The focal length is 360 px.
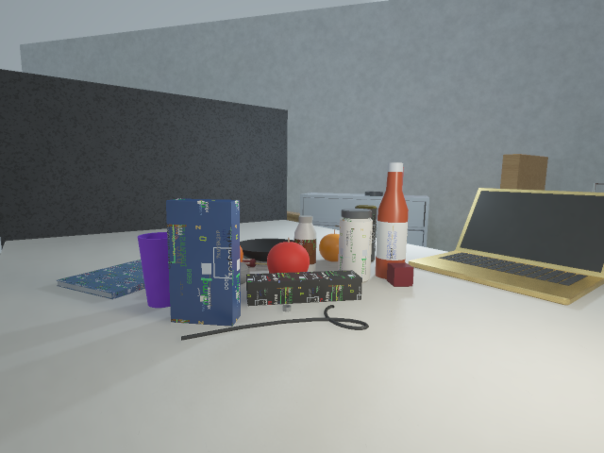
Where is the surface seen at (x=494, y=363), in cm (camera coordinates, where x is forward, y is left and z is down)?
(39.8, -21.5, 15.3)

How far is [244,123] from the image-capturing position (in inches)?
57.25

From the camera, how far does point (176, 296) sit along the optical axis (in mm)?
488

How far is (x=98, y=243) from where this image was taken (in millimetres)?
1038

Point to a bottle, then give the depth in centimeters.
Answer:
[307, 239], 75.1 centimeters

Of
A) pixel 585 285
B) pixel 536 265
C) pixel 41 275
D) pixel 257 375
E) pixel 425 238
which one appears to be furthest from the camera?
pixel 425 238

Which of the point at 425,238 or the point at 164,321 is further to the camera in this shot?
the point at 425,238

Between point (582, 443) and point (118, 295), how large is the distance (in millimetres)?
611

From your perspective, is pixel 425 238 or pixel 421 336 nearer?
pixel 421 336

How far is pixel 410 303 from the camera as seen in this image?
1.912 ft

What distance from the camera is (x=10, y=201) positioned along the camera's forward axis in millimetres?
1043

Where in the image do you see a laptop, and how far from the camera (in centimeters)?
(529, 243), 82.8 centimeters

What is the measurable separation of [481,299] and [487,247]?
13.20 inches

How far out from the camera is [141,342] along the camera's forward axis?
437 mm

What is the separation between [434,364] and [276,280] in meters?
0.262

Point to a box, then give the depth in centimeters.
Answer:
(204, 260), 47.6 centimeters

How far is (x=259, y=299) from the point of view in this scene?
22.11 inches

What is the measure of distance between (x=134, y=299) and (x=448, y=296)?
52.9 cm

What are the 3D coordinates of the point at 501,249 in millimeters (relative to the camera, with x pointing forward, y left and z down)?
(866, -485, 56)

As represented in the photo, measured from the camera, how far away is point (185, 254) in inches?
18.81
